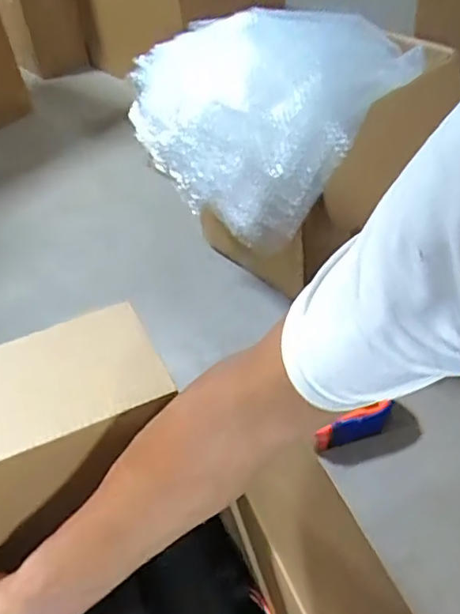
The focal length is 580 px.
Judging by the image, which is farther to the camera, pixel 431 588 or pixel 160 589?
pixel 431 588

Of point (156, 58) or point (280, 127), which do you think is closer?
point (280, 127)

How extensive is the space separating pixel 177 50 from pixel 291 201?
34.8cm

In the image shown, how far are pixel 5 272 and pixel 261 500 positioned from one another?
1085 mm

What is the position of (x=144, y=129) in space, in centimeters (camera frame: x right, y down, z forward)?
(-16.3, -33.7, 111.3)

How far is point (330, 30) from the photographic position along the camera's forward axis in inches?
32.80

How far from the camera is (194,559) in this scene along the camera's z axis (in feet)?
2.005

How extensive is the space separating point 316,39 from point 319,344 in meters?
0.640

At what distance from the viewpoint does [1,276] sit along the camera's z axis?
135.5 centimetres

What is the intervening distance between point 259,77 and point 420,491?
0.622 metres

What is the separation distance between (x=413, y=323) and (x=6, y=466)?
1.243 feet

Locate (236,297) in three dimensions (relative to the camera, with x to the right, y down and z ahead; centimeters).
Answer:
(1.4, -1.9, 118.6)

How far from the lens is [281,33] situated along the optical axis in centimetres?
85.1

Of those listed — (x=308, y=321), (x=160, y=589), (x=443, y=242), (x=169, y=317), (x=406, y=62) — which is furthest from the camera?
(x=169, y=317)

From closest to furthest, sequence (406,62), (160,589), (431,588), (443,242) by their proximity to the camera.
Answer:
(443,242)
(160,589)
(431,588)
(406,62)

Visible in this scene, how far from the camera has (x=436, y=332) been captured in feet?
0.924

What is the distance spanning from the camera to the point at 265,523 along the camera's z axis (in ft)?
1.446

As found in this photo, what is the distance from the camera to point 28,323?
142.5 cm

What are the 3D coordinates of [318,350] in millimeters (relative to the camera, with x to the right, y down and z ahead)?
(50, 24, 326)

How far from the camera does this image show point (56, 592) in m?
0.468

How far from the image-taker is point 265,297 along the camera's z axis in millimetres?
1185

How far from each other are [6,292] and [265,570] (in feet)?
3.448

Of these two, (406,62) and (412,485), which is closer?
(412,485)
